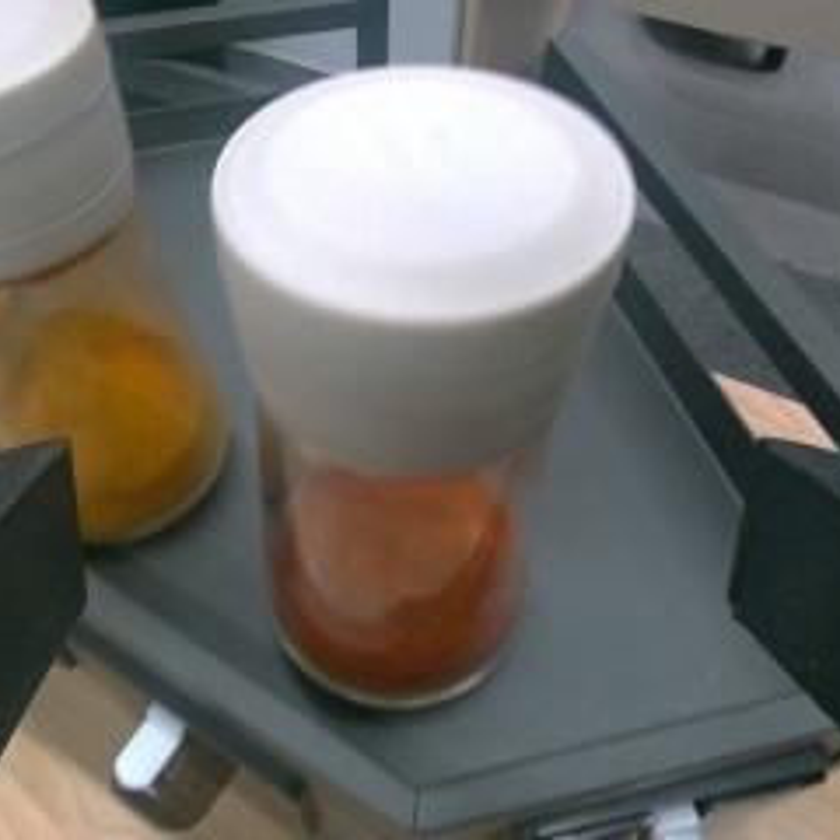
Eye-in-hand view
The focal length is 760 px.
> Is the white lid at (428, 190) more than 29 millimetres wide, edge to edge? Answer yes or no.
yes
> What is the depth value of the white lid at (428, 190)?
9.8 centimetres
